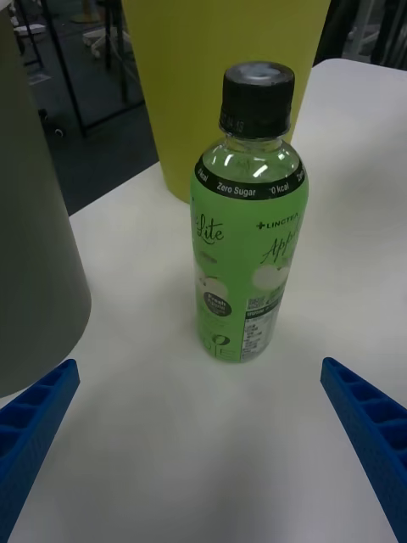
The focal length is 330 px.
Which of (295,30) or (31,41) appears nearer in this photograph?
(295,30)

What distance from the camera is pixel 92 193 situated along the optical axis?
1.670 m

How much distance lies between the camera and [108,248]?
1.203 feet

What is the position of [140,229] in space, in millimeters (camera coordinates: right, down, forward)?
(-72, -51, 386)

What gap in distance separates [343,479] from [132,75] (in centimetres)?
286.8

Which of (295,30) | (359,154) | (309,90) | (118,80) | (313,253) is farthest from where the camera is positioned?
(118,80)

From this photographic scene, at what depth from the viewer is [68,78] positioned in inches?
67.69

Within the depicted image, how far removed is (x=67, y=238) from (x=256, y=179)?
15.8 cm

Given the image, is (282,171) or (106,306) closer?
(282,171)

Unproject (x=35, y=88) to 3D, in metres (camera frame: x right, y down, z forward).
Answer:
(-1.272, -1.403, 2.507)

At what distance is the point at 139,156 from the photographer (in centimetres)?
188.5

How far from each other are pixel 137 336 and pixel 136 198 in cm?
20.4

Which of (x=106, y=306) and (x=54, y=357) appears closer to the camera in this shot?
(x=54, y=357)

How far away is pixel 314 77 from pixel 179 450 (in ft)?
2.403

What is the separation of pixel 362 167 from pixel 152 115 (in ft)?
0.963

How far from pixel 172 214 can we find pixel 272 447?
0.272m

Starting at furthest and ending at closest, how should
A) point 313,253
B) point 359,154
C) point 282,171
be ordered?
point 359,154, point 313,253, point 282,171

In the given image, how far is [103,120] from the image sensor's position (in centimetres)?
210.3

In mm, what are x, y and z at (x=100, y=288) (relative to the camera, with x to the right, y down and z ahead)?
(-101, 16, 329)

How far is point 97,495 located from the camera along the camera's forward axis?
21.5cm

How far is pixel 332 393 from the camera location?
0.434 feet

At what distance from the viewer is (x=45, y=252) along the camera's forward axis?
8.47 inches

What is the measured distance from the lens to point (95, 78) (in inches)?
100.80
